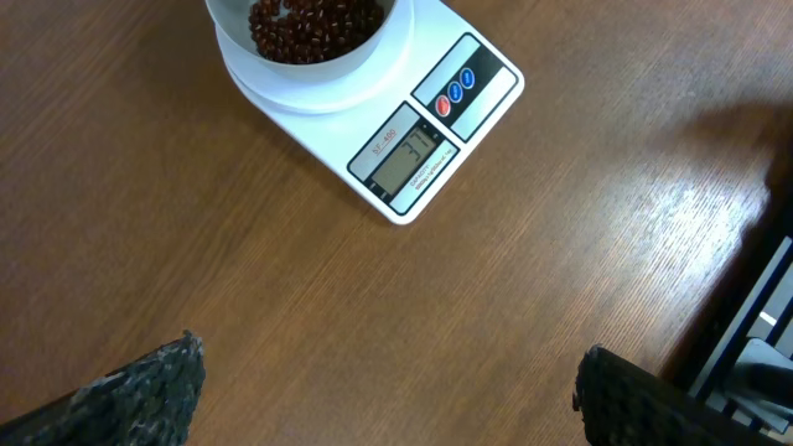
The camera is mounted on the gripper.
Prompt: To aim at the bowl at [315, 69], must I shift up or down in what my camera sees?
Response: Go up to aim at the bowl.

Prompt: From the tips of the fingers, how far is it to the display at [416, 146]? A rough figure will do.
Response: It's 22 cm.

Prompt: What lateral offset do the fingertips have to make up to be aligned with the bowl? A rough figure will do.
Response: Estimate: 5 cm to the left.

Prompt: How far forward must the end effector still travel before its fingertips draw even with the bowl? A rough figure will do.
Response: The bowl: 19 cm.

Prompt: How do I get my jaws over to the scale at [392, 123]? Need all three directions. A rough figure will do.
Response: Head 0 cm to the left, 1 cm up and 23 cm forward.

